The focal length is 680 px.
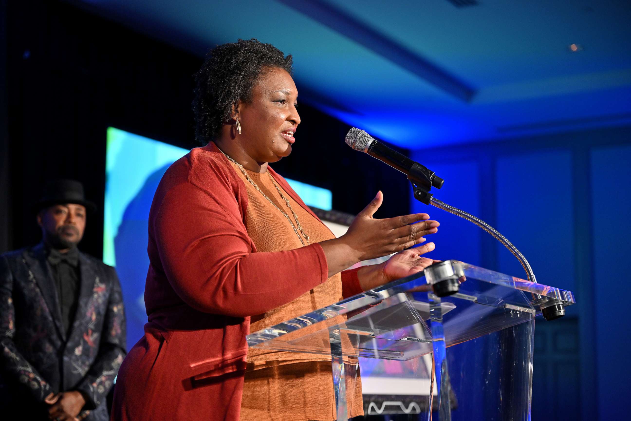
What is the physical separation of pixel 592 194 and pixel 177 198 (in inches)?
280

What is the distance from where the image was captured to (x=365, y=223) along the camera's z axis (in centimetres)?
125

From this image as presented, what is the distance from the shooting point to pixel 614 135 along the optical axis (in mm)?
7688

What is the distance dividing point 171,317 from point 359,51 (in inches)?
180

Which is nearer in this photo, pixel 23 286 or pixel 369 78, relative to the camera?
pixel 23 286

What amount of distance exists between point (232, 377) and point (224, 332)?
0.09m

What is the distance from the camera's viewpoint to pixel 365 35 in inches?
220

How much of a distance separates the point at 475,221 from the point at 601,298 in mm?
6660

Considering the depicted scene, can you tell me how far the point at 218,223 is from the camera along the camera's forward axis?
128 centimetres

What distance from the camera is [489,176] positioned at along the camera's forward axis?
833 centimetres

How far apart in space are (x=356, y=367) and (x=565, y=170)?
23.6ft

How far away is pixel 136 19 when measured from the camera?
4793mm

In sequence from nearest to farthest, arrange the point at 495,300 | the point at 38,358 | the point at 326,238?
the point at 495,300, the point at 326,238, the point at 38,358

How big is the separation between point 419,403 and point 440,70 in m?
5.67

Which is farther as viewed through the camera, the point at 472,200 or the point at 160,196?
the point at 472,200

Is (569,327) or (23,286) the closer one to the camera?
(23,286)

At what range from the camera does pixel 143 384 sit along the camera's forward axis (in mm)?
1269

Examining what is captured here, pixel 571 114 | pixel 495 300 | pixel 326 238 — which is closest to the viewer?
pixel 495 300

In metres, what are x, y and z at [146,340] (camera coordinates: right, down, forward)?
(-0.33, 0.25, 1.33)

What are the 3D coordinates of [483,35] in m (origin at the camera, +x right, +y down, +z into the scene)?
(1.40, -1.45, 5.67)

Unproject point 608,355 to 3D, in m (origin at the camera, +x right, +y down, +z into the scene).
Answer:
(3.14, 1.55, 7.29)

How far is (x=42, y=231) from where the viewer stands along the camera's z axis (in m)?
3.67

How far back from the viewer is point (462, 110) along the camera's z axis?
726 centimetres
